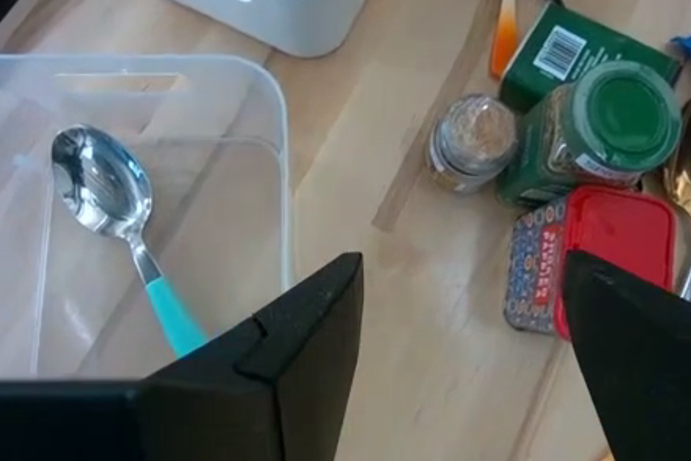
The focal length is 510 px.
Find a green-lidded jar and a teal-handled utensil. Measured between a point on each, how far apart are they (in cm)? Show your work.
Green-lidded jar: pixel (602, 128), depth ≈ 18.9 cm
Teal-handled utensil: pixel (98, 175), depth ≈ 23.8 cm
Difference in the image plane ≈ 22.0 cm
Depth difference = 23.8 - 18.9 = 4.9 cm
Total distance = √(difference in the image plane² + depth difference²) = √(22.0² + 4.9²) = 22.5 cm
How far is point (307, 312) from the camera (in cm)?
7.6
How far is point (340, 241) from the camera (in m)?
0.273
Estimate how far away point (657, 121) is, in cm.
19.3
